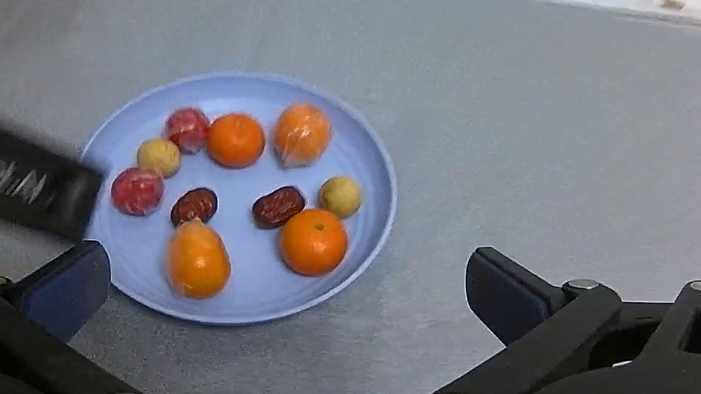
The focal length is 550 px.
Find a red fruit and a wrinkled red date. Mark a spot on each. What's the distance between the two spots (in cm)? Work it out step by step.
Red fruit: at (137, 192), depth ≈ 32.0 cm
Wrinkled red date: at (198, 205), depth ≈ 31.8 cm
Offset in the image plane ≈ 3.8 cm
Depth offset = 32.0 − 31.8 = 0.2 cm
Total distance = √(offset in the image plane² + depth offset²) = √(3.8² + 0.2²) = 3.8 cm
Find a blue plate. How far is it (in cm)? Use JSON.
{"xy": [263, 288], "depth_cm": 29.5}
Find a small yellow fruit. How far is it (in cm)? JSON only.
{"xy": [340, 195], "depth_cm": 32.8}
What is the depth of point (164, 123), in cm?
37.9
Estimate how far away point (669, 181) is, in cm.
35.6
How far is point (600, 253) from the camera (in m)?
0.313
